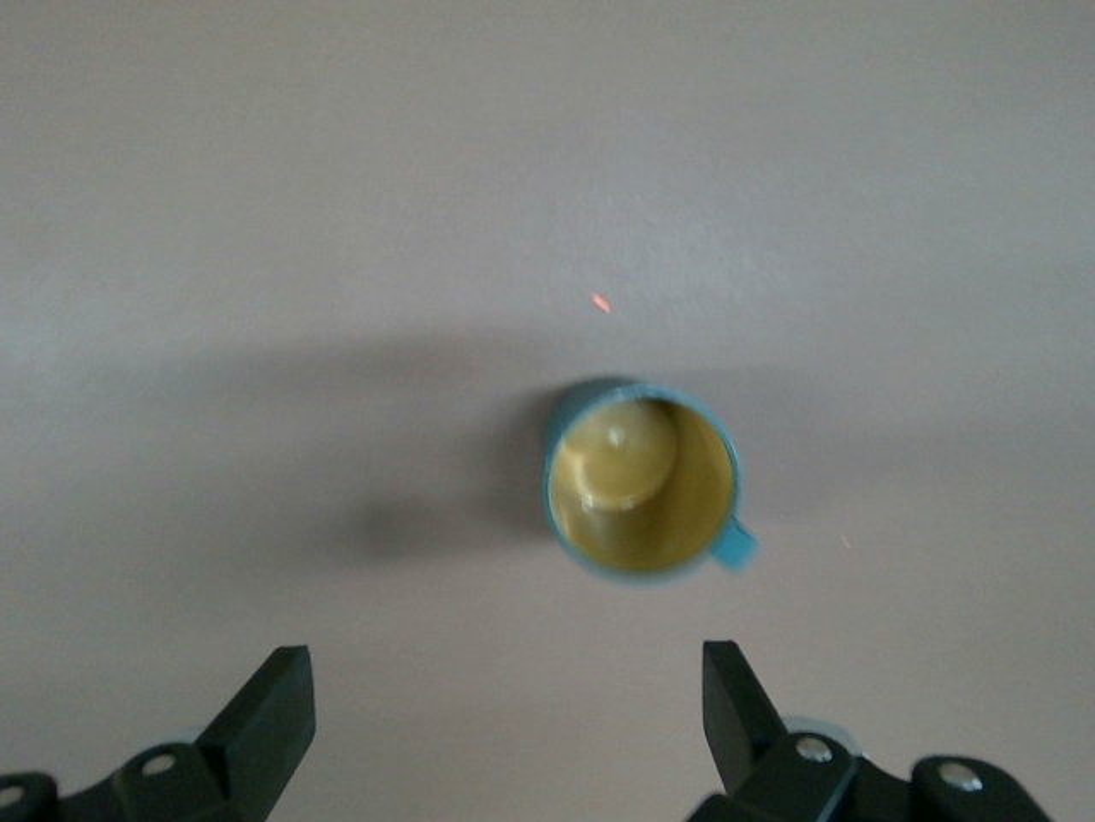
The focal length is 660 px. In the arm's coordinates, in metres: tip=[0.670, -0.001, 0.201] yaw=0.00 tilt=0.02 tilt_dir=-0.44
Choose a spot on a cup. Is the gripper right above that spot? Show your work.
Cup: pixel (640, 463)
Going straight down, the gripper lands at: (522, 475)
Error right in the image ~ 0.066 m
Error up in the image ~ 0.005 m
Image right, in the arm's axes = (cos(yaw), sin(yaw)) = (cos(0.00), sin(0.00)) = (1.000, 0.000)
Image up, in the arm's axes = (-sin(yaw), cos(yaw)) = (0.000, 1.000)
Move = error right * image right + error up * image up = 0.066 * (1.000, 0.000) + 0.005 * (0.000, 1.000) = (0.066, 0.005) m
Goal = tip + move = (0.670, -0.001) + (0.066, 0.005) = (0.736, 0.004) m
Distance to move = sqrt(0.066**2 + 0.005**2) = 0.066 m
Lined up (within 0.02 m)? 0.066 >= 0.02, so no
